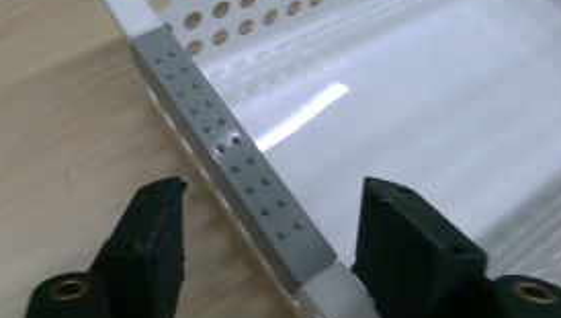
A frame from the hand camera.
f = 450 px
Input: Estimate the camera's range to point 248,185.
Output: Roughly 10.2 cm from the viewpoint.
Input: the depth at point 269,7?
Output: About 21.3 cm from the camera.
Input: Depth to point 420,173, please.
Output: Close to 20.6 cm.
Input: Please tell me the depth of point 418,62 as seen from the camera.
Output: Depth: 24.0 cm.
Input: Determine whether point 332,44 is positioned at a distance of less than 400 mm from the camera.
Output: Yes.
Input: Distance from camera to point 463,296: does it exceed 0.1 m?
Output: No.
